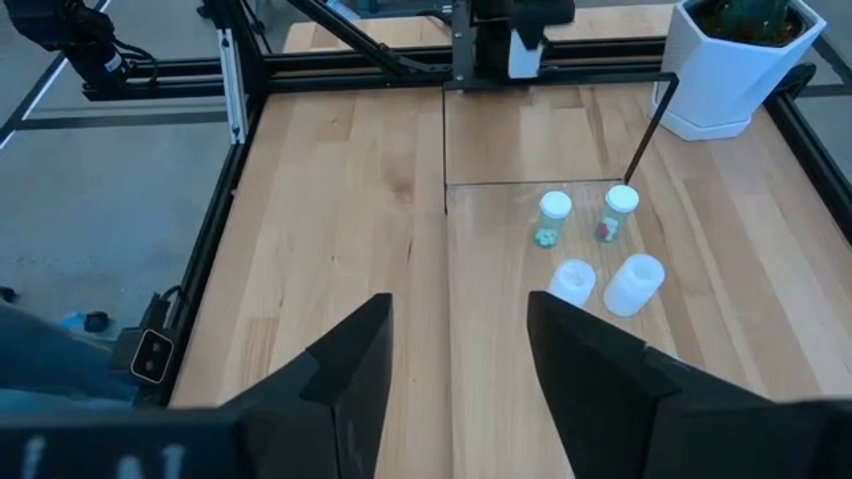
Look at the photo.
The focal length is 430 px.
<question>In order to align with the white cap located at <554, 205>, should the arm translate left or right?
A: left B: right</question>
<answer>B</answer>
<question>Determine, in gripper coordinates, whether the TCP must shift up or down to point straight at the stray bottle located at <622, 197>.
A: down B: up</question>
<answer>A</answer>
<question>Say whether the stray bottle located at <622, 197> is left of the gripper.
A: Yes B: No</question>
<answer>B</answer>
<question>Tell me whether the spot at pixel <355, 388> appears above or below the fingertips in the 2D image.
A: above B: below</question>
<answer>B</answer>
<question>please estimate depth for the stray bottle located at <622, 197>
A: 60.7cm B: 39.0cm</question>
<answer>B</answer>
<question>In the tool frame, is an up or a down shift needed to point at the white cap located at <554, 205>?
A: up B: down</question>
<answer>B</answer>
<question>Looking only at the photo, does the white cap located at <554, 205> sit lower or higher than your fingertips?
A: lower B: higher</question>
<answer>B</answer>
